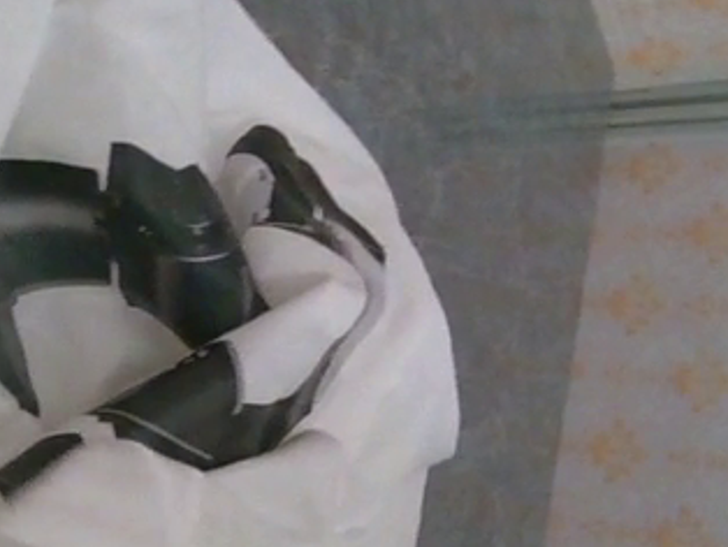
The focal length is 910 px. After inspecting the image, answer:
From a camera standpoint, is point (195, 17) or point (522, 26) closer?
point (195, 17)

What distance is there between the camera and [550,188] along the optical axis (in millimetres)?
752

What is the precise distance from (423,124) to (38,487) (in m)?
0.377

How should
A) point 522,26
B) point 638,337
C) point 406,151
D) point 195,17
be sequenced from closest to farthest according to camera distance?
point 195,17, point 406,151, point 522,26, point 638,337

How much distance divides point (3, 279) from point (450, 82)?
0.366 meters

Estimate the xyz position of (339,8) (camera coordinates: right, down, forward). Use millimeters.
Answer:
(-13, -121, 429)

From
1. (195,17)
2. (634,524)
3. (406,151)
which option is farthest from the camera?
(634,524)

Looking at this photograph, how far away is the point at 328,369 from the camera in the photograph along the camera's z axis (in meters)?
0.296

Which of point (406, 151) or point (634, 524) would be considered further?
point (634, 524)

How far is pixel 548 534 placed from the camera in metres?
0.842

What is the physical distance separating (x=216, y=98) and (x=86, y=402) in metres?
0.126

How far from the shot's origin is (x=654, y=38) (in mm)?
882

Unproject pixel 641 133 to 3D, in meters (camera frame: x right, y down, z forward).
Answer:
(0.266, -0.135, 0.962)

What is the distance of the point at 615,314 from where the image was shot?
35.57 inches

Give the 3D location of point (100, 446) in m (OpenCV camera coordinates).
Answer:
(-0.059, 0.039, 0.198)

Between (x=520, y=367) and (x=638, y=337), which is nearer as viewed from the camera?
(x=520, y=367)

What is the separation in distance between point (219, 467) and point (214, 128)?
13.4cm

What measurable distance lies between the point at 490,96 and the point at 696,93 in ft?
1.294

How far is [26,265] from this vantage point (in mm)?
241

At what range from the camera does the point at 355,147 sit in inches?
15.70

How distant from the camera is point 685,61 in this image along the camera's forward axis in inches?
35.79

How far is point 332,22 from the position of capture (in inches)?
16.64

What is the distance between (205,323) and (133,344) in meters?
0.024
